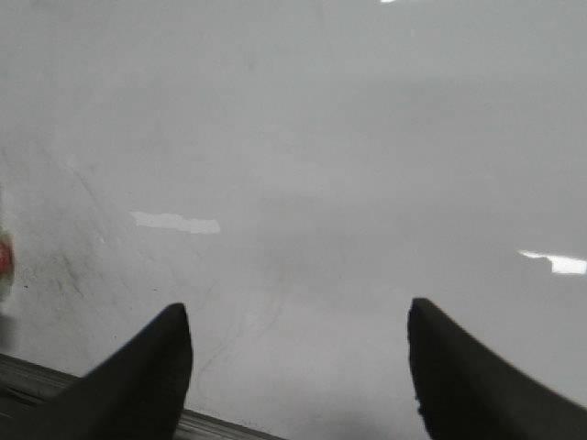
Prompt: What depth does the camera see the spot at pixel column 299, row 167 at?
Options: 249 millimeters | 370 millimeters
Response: 249 millimeters

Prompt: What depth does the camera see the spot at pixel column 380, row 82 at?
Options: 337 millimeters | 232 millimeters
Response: 232 millimeters

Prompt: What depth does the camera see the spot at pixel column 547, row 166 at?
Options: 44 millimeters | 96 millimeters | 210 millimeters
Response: 210 millimeters

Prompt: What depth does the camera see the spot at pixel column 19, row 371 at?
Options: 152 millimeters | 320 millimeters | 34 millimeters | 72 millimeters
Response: 320 millimeters

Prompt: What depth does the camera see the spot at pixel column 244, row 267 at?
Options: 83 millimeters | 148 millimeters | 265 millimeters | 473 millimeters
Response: 265 millimeters

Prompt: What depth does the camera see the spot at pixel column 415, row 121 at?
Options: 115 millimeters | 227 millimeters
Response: 227 millimeters

